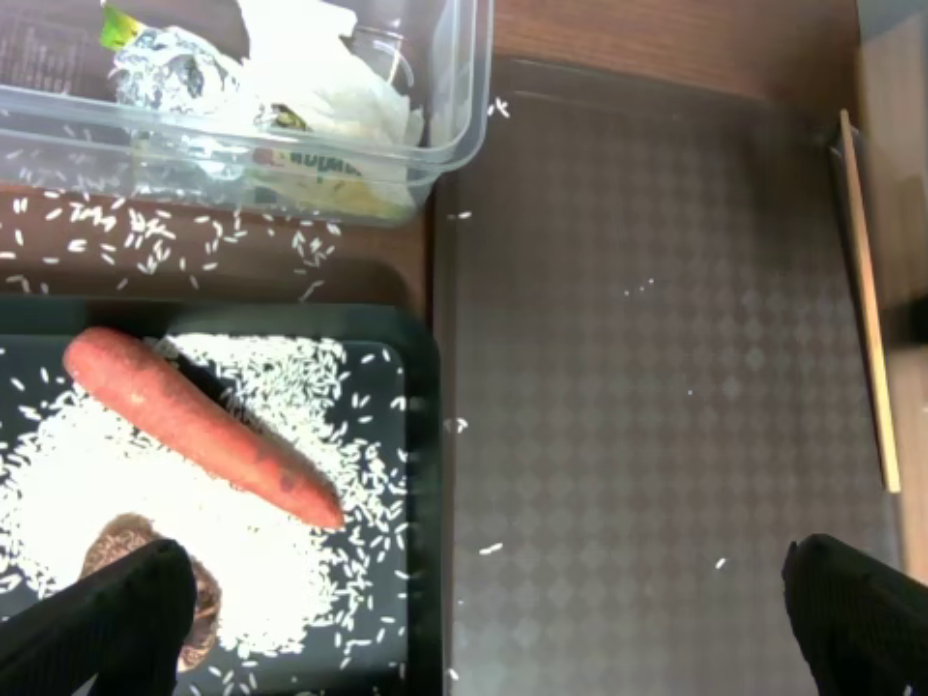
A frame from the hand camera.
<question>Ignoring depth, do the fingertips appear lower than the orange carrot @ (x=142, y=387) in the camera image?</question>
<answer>Yes</answer>
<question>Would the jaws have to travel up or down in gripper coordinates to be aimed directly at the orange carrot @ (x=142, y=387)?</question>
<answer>Down</answer>
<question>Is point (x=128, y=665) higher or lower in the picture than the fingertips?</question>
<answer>Lower</answer>
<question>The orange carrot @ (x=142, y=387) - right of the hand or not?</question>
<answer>No</answer>
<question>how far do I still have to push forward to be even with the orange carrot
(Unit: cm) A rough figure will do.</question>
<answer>About 15 cm</answer>
